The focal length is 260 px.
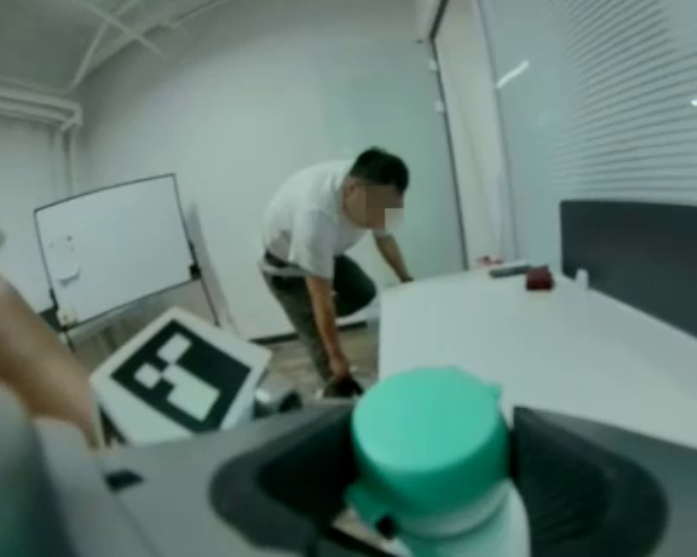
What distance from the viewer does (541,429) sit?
0.185ft

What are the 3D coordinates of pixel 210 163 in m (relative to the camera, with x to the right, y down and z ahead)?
(-1.340, -1.052, 2.372)

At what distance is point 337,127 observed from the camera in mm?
1910

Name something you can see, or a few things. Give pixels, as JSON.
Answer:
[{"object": "whiteboard", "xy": [111, 250]}]

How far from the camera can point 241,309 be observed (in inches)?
106.70

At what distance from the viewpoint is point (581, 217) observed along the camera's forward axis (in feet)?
1.631

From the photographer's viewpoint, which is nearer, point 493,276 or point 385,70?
point 493,276

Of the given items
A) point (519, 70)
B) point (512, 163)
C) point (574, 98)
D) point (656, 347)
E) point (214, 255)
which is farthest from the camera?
point (214, 255)

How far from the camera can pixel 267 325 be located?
2710 millimetres

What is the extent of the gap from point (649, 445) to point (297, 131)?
100.76 inches

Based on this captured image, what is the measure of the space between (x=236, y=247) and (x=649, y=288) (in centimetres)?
281.6

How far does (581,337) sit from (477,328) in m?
0.230

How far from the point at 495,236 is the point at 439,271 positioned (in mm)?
742

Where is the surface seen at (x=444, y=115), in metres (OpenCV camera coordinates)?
(0.669, -1.270, 1.716)

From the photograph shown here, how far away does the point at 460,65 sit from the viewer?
1625 mm

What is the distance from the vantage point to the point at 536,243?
0.807 m

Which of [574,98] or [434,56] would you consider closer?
[574,98]

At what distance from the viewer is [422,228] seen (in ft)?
6.519
